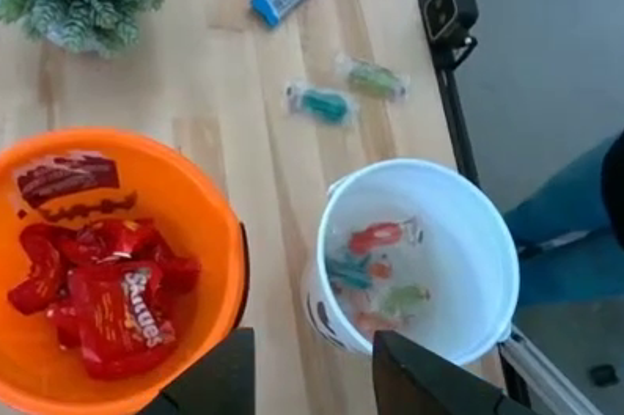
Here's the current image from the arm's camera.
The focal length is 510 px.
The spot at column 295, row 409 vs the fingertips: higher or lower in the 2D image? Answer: Lower.
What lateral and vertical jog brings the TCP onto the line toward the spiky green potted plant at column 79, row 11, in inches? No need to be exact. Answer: Left: 6 inches; up: 4 inches.
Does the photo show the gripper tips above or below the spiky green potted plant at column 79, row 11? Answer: Below.
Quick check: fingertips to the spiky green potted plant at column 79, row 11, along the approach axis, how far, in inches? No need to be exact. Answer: 12 inches.
